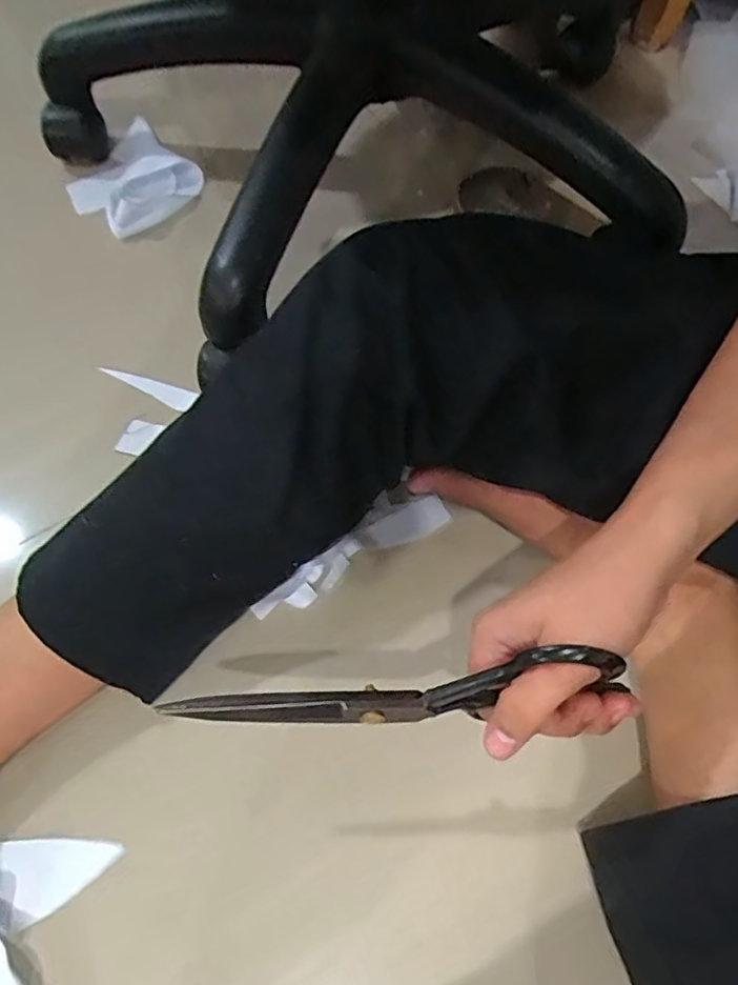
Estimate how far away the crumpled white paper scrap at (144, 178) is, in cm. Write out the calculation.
Opposite edges: (77, 213), (156, 136)
True size ≈ 10.6 cm
Size in the image = √((156 - 77)² + (213 - 136)²) = 110 px
Focal length ≈ 630 px
Distance from the camera = focal length × true size / size in the image = 630 × 10.6 / 110 = 60.7 cm
